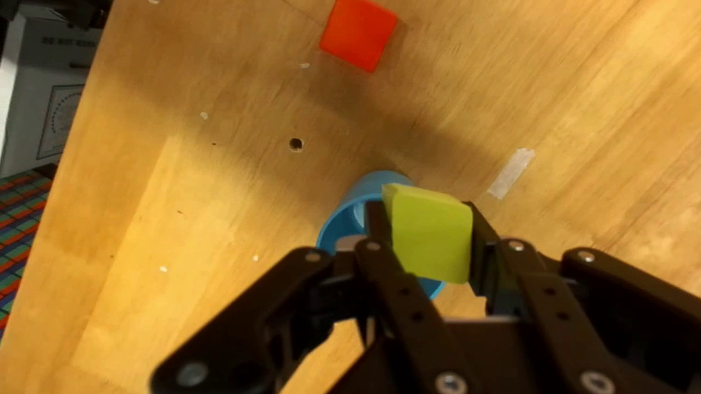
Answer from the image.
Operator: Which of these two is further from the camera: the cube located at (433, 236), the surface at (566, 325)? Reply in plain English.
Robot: Looking at the cube located at (433, 236) and the surface at (566, 325), the one further back is the cube located at (433, 236).
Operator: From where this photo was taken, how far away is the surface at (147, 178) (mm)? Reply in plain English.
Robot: Seen from the camera, the surface at (147, 178) lies at a depth of 305 mm.
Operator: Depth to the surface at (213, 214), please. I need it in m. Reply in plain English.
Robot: In this image, the depth of the surface at (213, 214) is roughly 0.311 m.
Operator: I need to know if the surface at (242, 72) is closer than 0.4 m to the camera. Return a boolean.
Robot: True
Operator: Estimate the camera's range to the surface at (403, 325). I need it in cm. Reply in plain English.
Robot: The surface at (403, 325) sits 8.4 cm from the camera.
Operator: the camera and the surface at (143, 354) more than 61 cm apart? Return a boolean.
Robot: False
